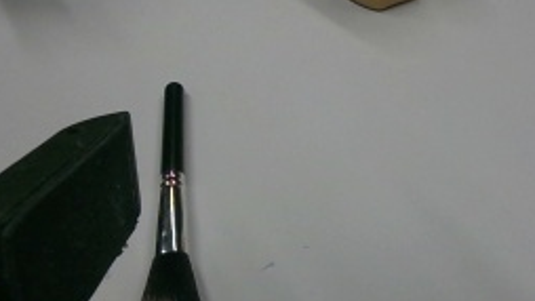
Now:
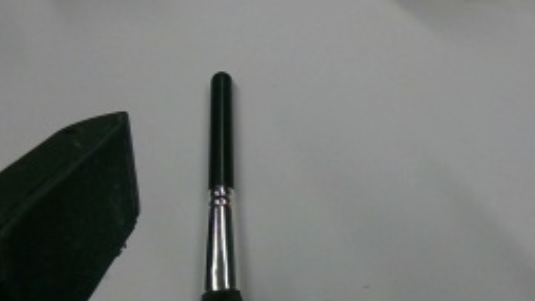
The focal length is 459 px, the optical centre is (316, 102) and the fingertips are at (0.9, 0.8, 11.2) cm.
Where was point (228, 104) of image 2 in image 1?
[179, 108]
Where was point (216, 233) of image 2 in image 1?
[166, 207]
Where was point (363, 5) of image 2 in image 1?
[303, 26]
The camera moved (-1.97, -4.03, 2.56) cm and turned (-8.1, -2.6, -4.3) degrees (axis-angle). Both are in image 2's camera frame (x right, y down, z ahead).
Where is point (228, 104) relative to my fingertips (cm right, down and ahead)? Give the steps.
Match in image 1: (179, 108)
Lens distortion: small
Without the rotation = (179, 108) rotated by (8.1, 2.6, 4.3) degrees = (203, 34)
Shift in y = 34 − 104 = -70 px
Pixels from centre = 34 − 102 = -68 px
Depth = (focal length × move down − pixels from centre × move ahead) ÷ shift = (459 × (-4.03) − (-68) × 2.56) ÷ (-70) = (-1849.77 − (-174.08)) ÷ (-70) = -1675.69 ÷ (-70) = 23.9 cm
Right of the camera = (x − centre x) × depth ÷ focal length = (228 − 316) × 23.9 ÷ 459 = -4.6 cm
Down from the camera = (y − centre y) × depth ÷ focal length = (104 − 102) × 23.9 ÷ 459 = 0.1 cm
From the fingertips = (right, down, depth) − fingertips = (-4.6, 0.1, 23.9) − (0.9, 0.8, 11.2) = (-5.5, -0.7, 12.7) cm
Between the fingers? no
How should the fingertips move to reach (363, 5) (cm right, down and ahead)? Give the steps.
Match in image 1: (303, 26)
Lens distortion: small
Without the rotation = (303, 26) rotated by (8.1, 2.6, 4.3) degrees = (332, -43)
Shift in y = -43 − 5 = -48 px
Pixels from centre = -43 − 102 = -145 px
Depth = (focal length × move down − pixels from centre × move ahead) ÷ shift = (459 × (-4.03) − (-145) × 2.56) ÷ (-48) = (-1849.77 − (-371.2)) ÷ (-48) = -1478.57 ÷ (-48) = 30.8 cm
Right of the camera = (x − centre x) × depth ÷ focal length = (363 − 316) × 30.8 ÷ 459 = 3.2 cm
Down from the camera = (y − centre y) × depth ÷ focal length = (5 − 102) × 30.8 ÷ 459 = -6.5 cm
From the fingertips = (right, down, depth) − fingertips = (3.2, -6.5, 30.8) − (0.9, 0.8, 11.2) = (2.3, -7.3, 19.6) cm
Between the fingers? no
